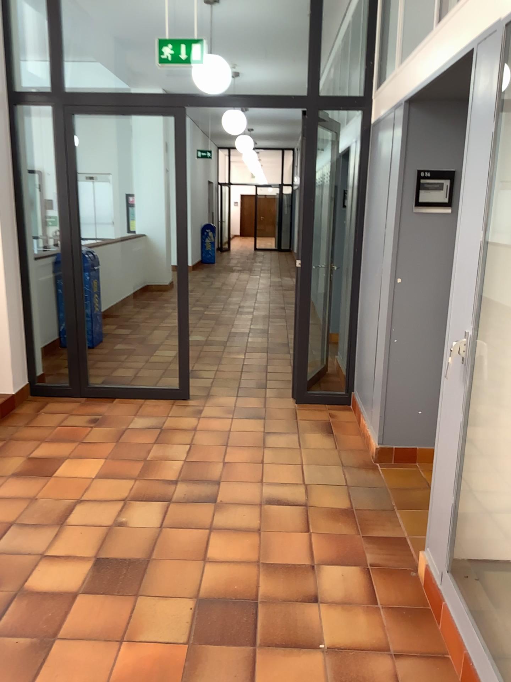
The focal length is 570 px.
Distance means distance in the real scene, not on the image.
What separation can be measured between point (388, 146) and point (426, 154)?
12.2 inches

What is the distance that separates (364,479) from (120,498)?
1.42m

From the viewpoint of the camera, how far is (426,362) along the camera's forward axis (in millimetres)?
3516

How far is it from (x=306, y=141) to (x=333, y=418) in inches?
83.0

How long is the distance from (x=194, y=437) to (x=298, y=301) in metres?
1.41

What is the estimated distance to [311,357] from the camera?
15.9 feet

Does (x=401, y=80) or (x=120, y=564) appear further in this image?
(x=401, y=80)

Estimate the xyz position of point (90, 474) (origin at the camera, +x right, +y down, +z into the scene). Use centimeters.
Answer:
(-97, 83, 336)

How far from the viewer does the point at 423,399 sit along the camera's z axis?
141 inches

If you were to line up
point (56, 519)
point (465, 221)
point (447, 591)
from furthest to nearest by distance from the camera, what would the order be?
point (56, 519), point (447, 591), point (465, 221)

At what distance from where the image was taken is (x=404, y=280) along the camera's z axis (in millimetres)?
3441

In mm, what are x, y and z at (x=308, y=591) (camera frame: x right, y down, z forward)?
(228, 1082, 2375)

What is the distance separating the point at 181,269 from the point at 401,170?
179 centimetres

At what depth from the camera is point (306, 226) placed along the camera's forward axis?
450 cm

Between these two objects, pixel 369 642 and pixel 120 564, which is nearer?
pixel 369 642

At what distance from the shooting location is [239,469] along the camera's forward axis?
348cm

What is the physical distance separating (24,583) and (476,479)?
1946mm

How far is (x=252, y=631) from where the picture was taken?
7.03 ft

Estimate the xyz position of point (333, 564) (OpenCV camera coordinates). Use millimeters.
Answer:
(354, 1046, 2559)

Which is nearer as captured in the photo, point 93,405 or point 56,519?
point 56,519

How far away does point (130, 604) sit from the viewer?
2268 millimetres

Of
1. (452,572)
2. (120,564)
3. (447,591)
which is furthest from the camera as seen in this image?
(120,564)

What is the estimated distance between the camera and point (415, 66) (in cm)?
271
